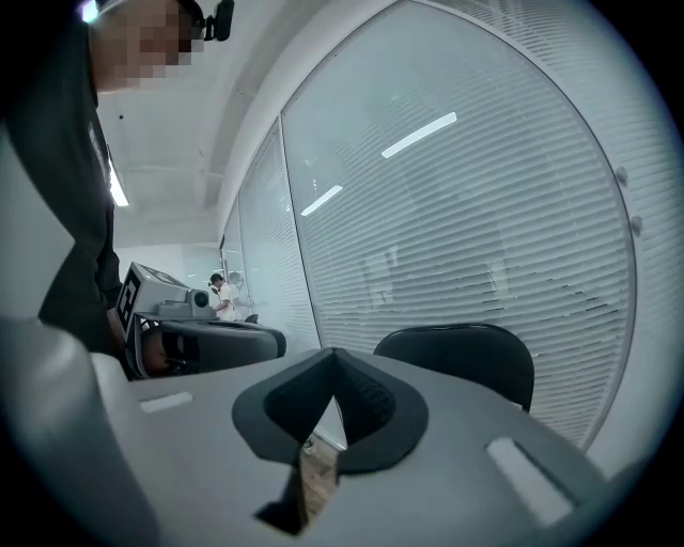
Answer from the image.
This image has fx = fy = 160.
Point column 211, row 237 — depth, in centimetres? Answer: 296.5 cm
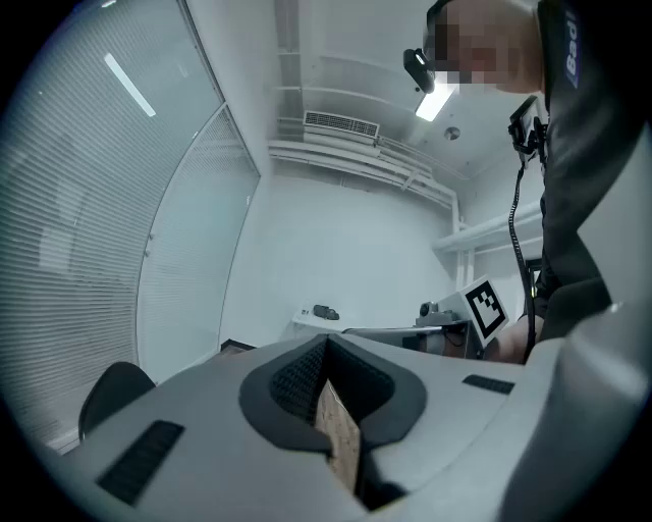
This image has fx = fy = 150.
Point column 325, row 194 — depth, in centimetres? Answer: 221.6 cm
